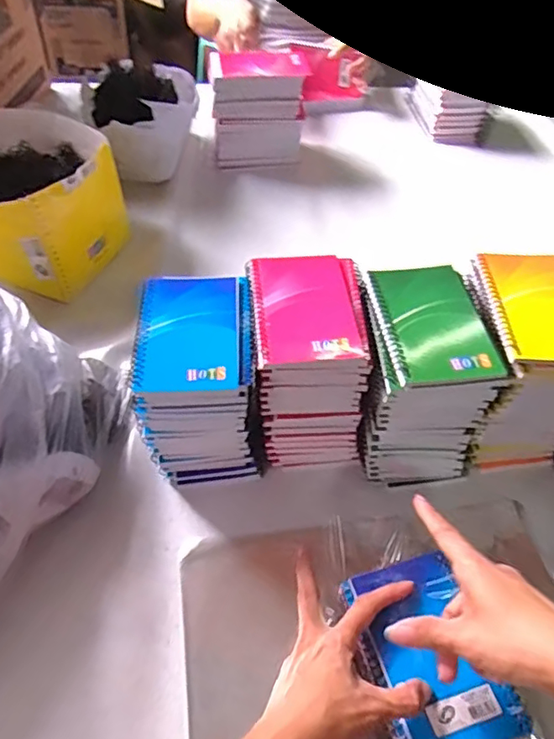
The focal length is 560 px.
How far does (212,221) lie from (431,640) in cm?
62.7

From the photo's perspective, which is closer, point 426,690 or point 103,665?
point 426,690

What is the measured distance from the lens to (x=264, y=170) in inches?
34.64

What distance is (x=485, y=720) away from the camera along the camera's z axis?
0.371 m

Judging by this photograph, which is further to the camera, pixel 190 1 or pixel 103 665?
pixel 190 1

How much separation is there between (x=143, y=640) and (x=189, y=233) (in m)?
0.534

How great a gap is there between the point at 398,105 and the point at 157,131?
1.582 ft

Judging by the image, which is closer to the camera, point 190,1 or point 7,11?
point 7,11

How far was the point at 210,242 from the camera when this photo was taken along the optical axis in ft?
2.588

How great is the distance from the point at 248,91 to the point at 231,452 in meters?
0.556

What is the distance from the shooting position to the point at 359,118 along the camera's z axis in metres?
0.994

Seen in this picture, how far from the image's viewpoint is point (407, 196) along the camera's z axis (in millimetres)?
854

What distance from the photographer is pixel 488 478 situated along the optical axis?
0.558 metres

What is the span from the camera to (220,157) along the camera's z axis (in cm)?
87.3

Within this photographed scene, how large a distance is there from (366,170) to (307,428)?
0.539 meters

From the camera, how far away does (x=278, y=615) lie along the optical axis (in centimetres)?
46.1

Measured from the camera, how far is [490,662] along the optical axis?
0.318 metres

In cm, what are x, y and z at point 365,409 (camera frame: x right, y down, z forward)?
(7.8, 3.5, 49.0)

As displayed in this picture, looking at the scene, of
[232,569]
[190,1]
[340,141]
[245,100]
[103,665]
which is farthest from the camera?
[190,1]

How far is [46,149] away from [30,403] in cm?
42.0

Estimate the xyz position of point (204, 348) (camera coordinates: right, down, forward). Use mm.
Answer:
(-58, -16, 446)

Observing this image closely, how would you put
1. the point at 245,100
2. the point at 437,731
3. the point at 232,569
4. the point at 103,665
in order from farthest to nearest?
the point at 245,100
the point at 232,569
the point at 103,665
the point at 437,731

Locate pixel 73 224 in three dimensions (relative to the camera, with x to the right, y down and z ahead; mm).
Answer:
(-235, -167, 643)
